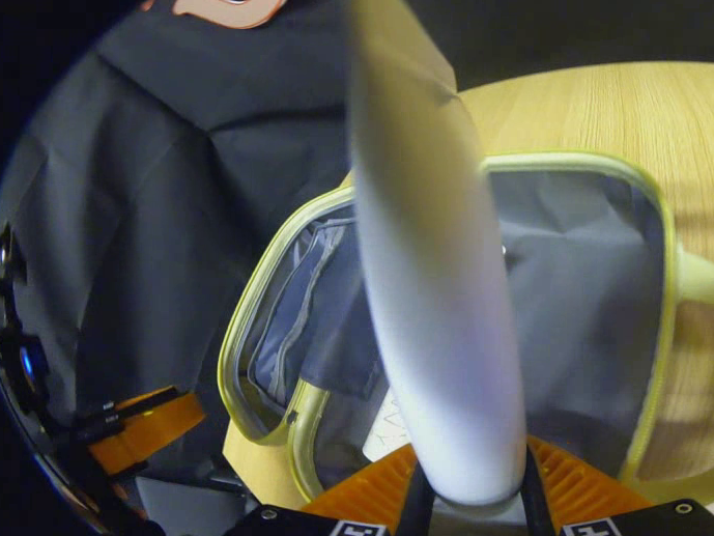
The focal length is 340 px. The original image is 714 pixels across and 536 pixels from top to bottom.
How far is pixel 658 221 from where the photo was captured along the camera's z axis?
132mm

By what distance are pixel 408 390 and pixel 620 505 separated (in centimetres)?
7.5

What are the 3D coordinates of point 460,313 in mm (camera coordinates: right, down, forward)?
(23, 11, 70)

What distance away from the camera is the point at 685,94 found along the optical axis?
179 millimetres

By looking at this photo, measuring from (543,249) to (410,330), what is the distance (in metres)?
0.215

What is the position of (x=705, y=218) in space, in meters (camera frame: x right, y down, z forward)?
(0.241, -0.052, 0.138)

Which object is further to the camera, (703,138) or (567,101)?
(567,101)

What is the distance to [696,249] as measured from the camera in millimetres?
137

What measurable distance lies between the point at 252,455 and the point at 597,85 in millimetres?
718

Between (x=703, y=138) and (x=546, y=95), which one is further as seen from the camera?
(x=546, y=95)

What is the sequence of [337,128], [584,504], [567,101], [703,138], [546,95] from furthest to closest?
[337,128] → [546,95] → [567,101] → [703,138] → [584,504]

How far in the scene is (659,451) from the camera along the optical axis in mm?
101

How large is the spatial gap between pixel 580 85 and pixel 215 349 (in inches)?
44.50

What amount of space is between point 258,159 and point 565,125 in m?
0.658

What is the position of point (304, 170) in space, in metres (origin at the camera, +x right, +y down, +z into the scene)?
(-0.140, -0.260, 0.767)

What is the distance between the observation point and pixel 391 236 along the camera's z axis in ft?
0.233

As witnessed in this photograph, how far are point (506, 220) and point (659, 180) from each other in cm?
14.7

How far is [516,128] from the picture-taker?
0.340m

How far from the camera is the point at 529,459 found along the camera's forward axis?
0.092m

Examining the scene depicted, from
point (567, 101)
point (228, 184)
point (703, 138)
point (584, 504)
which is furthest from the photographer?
point (228, 184)

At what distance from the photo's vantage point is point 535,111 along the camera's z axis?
0.332 metres

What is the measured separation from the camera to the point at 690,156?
0.162m

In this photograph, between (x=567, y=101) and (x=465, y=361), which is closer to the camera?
(x=465, y=361)
